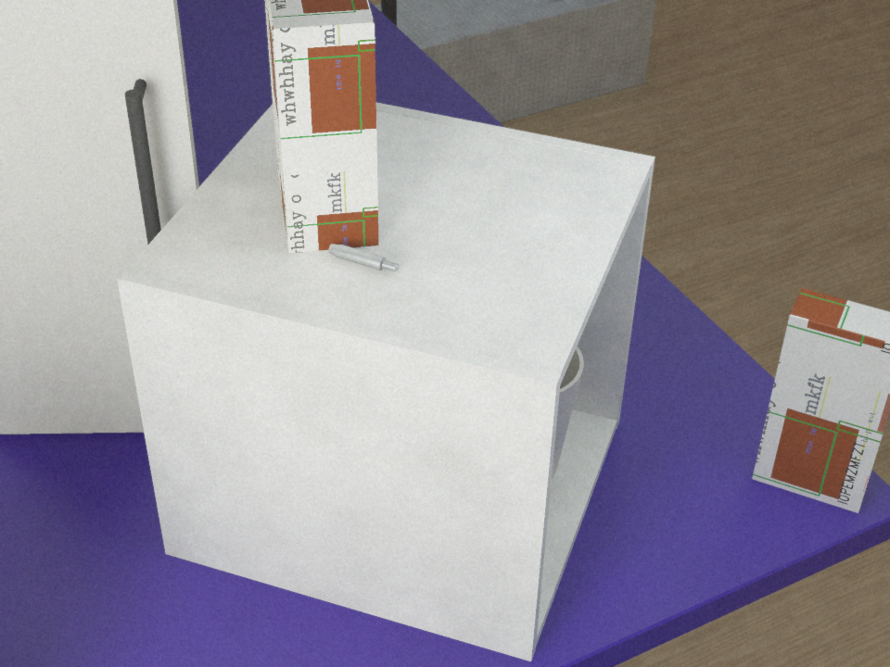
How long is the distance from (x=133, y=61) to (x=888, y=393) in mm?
592

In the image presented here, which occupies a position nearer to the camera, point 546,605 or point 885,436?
point 546,605

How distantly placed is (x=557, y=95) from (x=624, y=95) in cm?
19.1

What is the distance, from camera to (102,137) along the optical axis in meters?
0.960

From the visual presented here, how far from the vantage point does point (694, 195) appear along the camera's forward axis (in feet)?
10.176

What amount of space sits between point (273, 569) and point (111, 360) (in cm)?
22.3

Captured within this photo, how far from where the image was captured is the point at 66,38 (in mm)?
910

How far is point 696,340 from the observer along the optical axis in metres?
1.252

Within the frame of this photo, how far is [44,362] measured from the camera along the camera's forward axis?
3.582ft

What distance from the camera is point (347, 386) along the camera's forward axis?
0.865m

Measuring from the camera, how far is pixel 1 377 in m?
1.100

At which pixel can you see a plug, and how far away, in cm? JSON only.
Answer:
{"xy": [362, 257], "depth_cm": 88.5}

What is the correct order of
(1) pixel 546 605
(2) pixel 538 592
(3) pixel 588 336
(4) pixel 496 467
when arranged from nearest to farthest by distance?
(4) pixel 496 467 < (2) pixel 538 592 < (1) pixel 546 605 < (3) pixel 588 336

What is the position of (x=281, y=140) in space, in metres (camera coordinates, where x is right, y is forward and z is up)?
(-0.101, 0.843, 0.120)

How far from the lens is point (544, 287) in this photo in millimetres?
876

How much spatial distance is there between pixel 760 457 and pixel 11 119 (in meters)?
0.628

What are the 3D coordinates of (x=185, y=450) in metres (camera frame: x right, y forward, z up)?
(-0.183, 0.960, -0.083)

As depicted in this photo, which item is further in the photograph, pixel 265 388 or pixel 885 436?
pixel 885 436
